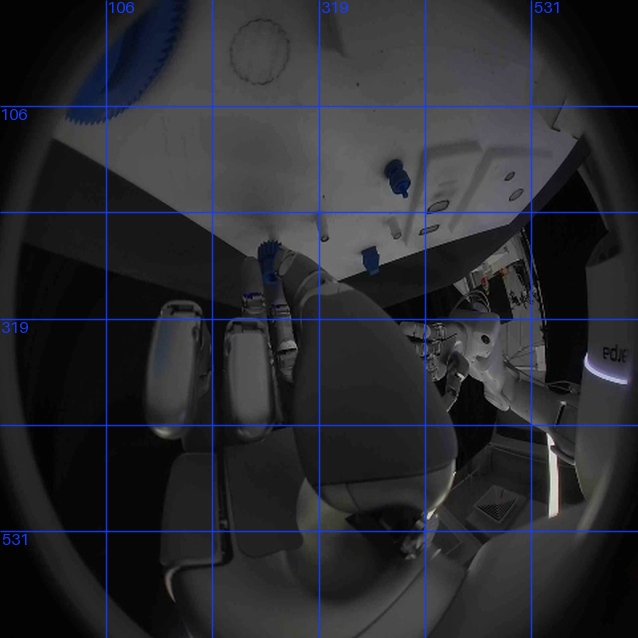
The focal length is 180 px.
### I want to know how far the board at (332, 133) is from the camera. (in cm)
7.7

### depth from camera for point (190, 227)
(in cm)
10.8

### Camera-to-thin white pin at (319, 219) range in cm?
13.7

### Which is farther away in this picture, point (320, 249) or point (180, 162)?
point (320, 249)

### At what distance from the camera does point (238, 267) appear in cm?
18.1

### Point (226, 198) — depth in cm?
9.7

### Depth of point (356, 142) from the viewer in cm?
8.4

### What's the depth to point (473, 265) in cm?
36.8

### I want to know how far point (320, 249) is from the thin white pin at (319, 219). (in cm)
5.0

